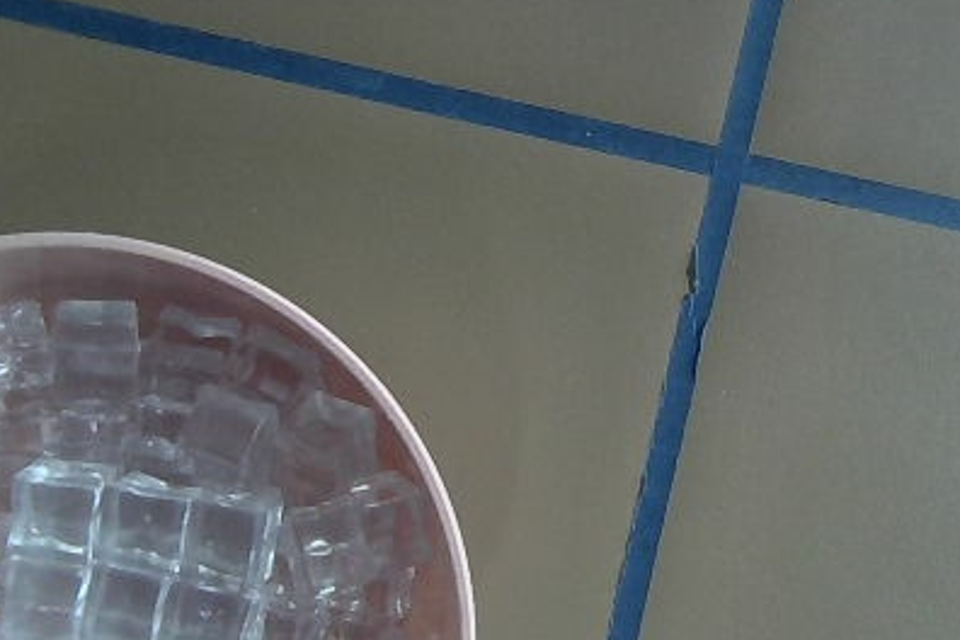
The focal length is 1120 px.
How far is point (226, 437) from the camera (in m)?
0.319
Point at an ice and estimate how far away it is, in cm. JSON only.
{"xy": [13, 352], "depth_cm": 31.5}
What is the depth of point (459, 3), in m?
0.367
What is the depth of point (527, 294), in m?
0.370
